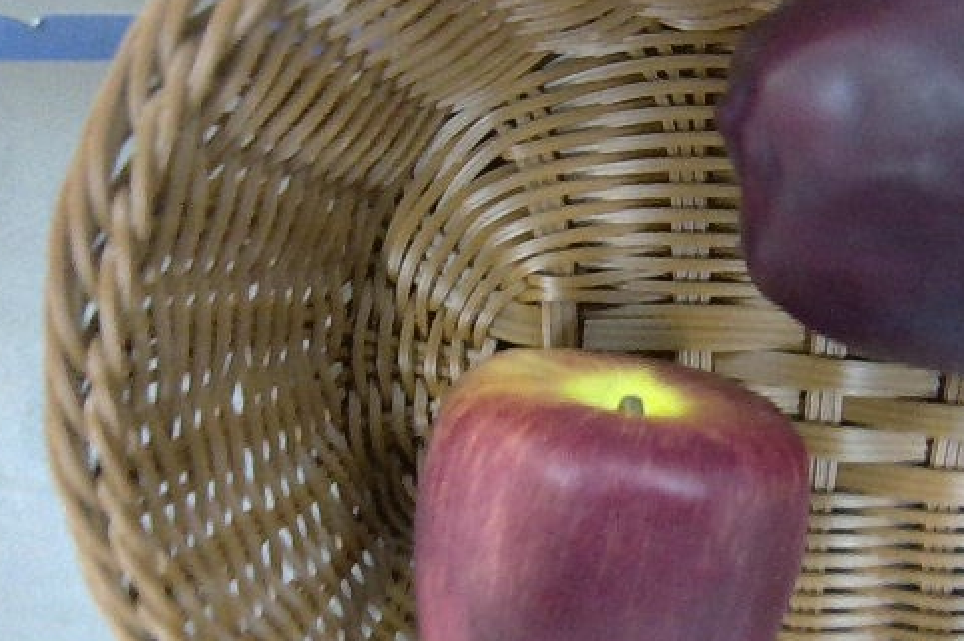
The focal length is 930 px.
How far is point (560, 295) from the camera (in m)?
0.216
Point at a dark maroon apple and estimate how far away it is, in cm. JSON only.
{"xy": [612, 498], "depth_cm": 15.1}
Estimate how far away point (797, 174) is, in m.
0.151
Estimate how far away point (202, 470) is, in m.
0.191
